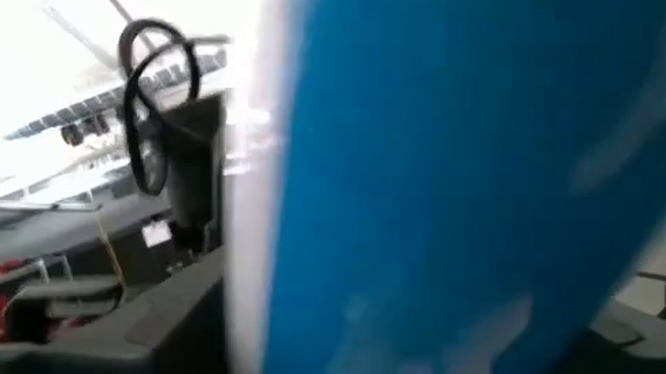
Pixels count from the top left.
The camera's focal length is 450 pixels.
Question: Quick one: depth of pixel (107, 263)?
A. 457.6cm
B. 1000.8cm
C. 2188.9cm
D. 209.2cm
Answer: A

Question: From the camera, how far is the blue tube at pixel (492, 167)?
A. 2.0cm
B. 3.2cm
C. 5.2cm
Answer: C

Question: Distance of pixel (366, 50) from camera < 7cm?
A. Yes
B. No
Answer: A

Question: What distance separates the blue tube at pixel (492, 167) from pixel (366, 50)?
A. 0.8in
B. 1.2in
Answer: A

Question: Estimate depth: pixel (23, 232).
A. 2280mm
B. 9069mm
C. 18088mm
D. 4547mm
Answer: D

